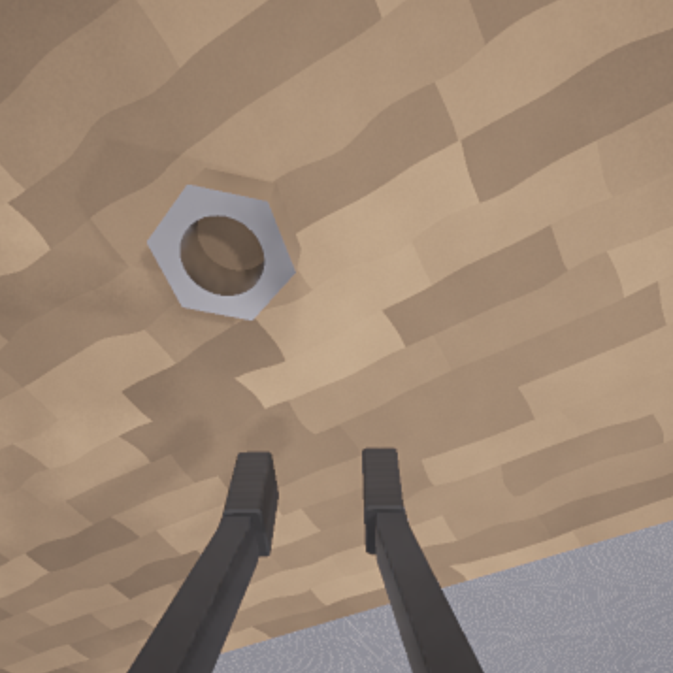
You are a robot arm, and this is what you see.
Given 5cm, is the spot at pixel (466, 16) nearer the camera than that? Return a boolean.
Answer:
false
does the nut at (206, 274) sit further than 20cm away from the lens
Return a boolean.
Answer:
false
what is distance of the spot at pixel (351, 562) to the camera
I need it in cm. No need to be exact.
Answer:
Approximately 21cm.
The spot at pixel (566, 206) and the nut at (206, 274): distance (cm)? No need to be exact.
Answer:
Best guess: 10cm.
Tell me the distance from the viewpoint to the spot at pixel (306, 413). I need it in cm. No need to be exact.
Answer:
About 17cm from the camera.
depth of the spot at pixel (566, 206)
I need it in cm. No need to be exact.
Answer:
The spot at pixel (566, 206) sits about 13cm away.
